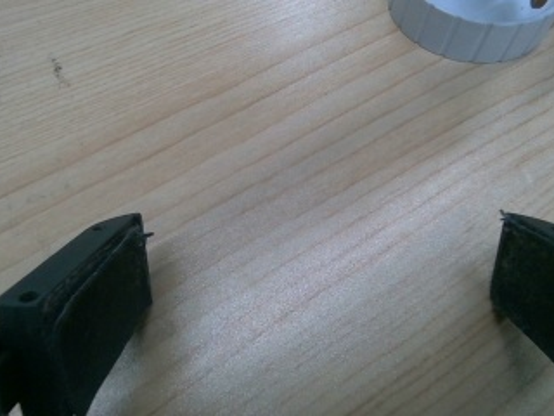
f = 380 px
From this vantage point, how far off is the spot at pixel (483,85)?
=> 12.6 cm.
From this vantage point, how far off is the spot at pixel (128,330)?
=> 8.0 cm.
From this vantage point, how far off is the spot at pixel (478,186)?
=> 11.0 cm.
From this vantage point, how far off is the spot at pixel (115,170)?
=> 11.4 cm.
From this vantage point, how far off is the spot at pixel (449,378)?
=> 8.8 cm.
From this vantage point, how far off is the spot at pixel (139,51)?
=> 13.6 cm.
